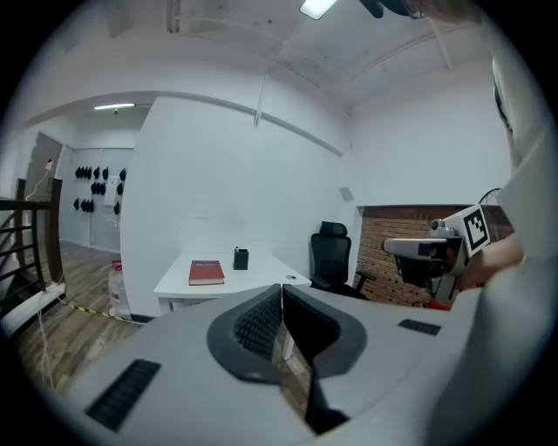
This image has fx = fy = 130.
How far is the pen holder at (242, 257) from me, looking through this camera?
roughly 77.8 centimeters

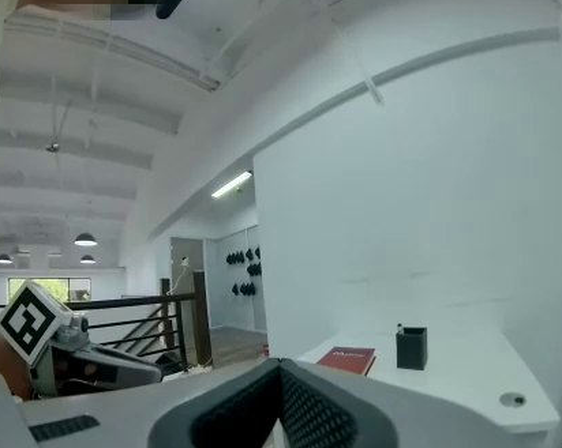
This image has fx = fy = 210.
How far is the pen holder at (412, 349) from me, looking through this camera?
roughly 48.5 centimeters

